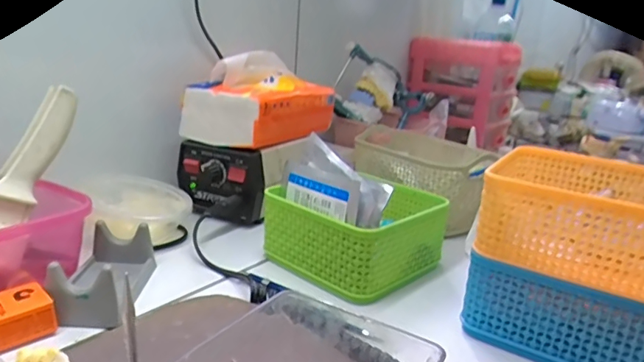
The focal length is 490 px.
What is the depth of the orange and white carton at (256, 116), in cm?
58.6
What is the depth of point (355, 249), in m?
0.432
